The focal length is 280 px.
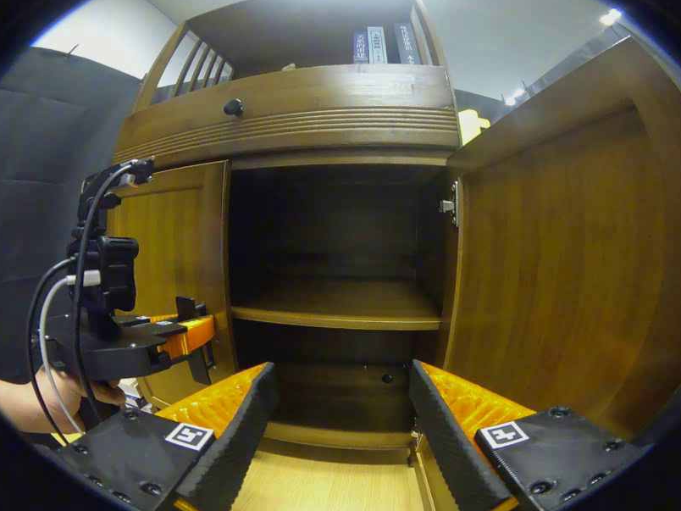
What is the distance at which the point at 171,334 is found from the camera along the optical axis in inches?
8.04

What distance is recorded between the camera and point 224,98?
30.3 cm

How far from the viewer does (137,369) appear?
150 millimetres

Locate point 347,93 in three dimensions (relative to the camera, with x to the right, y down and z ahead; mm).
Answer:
(9, -234, 289)

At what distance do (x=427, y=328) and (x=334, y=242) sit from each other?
35.4cm

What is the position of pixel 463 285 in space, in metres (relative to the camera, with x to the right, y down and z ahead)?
(0.135, 0.037, 0.274)

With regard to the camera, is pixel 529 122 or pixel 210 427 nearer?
pixel 210 427

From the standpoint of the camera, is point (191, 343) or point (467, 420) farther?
point (191, 343)

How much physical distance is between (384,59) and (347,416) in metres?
0.842

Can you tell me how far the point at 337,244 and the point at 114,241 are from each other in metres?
0.492

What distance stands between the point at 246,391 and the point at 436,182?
385mm

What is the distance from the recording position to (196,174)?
29.4 cm

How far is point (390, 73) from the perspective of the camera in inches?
11.06

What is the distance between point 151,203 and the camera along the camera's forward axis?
30.6 cm

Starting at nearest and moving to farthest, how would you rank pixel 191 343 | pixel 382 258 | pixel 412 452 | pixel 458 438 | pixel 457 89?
pixel 458 438, pixel 191 343, pixel 412 452, pixel 382 258, pixel 457 89

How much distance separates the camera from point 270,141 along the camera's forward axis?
0.304 metres

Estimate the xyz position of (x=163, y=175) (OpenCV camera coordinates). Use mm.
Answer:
(-242, -122, 297)

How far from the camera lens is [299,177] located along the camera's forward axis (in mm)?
397

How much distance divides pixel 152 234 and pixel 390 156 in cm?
33.6

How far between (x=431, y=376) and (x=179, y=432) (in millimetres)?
119

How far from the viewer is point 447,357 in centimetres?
28.8

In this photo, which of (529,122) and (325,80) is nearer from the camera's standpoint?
(529,122)

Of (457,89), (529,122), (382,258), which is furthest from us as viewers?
(457,89)
